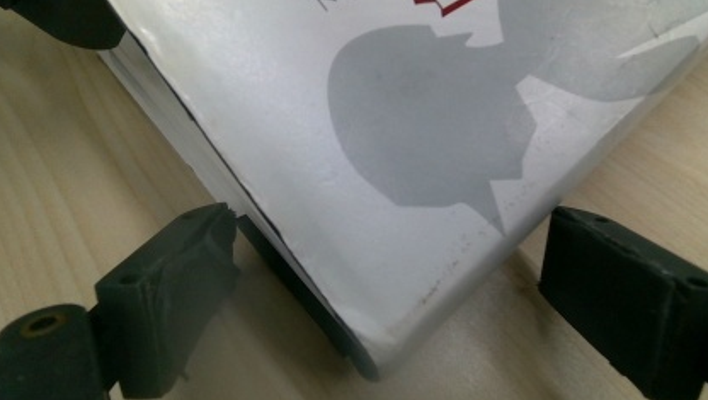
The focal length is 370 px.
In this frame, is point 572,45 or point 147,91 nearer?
point 572,45

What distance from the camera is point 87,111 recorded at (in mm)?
130

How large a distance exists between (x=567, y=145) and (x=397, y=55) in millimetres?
40

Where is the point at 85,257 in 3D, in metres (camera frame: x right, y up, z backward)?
(-0.076, -0.016, -0.104)

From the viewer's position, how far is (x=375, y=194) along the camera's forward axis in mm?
68

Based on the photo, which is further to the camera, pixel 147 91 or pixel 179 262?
pixel 147 91

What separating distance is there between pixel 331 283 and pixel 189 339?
1.08 inches

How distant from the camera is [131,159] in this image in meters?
0.121

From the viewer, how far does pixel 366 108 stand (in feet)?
0.236

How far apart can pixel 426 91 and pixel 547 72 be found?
1.12 inches

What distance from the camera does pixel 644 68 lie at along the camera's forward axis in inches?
3.24

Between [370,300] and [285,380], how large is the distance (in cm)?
4.4

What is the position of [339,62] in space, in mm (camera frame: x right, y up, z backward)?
(-3, 27, -73)

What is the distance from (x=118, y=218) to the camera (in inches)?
4.34

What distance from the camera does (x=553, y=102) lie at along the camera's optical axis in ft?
0.257

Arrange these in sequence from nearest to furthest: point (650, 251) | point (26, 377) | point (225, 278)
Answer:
point (26, 377)
point (650, 251)
point (225, 278)

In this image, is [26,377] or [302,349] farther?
[302,349]

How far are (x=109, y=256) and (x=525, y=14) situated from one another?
12.6 cm

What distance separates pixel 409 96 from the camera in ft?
0.243

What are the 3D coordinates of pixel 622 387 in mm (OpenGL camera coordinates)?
(66, -46, -90)

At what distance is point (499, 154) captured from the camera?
0.242ft

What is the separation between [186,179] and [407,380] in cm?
8.8

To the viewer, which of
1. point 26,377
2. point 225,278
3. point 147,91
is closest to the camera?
point 26,377
